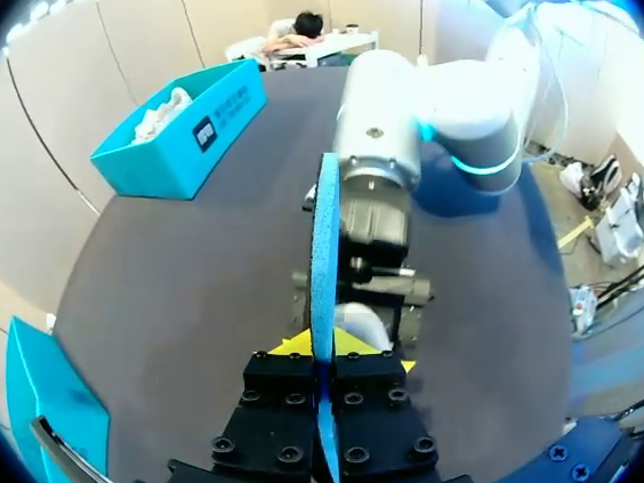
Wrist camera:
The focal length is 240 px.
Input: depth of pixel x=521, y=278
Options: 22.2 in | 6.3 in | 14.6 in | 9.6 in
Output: 9.6 in
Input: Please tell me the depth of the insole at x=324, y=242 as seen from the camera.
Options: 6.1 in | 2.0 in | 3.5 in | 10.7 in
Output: 3.5 in
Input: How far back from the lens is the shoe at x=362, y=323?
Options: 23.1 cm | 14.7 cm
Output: 14.7 cm
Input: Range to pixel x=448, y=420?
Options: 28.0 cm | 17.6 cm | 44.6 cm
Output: 17.6 cm
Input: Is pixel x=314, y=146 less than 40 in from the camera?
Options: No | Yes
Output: Yes
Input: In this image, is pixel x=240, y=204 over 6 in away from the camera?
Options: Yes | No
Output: Yes
